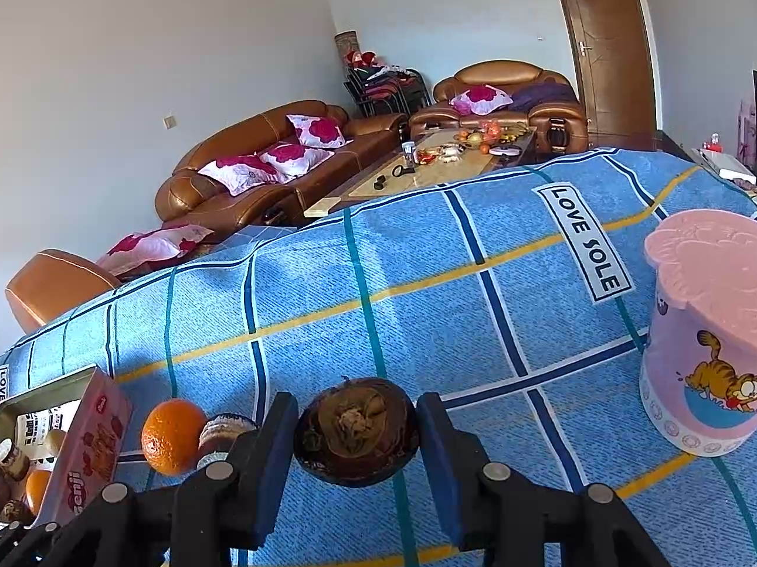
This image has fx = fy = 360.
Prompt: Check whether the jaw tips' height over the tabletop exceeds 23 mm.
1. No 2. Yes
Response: 2.

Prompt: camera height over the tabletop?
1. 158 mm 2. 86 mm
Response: 1.

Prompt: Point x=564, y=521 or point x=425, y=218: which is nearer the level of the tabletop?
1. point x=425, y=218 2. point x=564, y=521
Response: 1.

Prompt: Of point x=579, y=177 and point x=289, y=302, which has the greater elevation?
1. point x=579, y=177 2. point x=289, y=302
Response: 1.

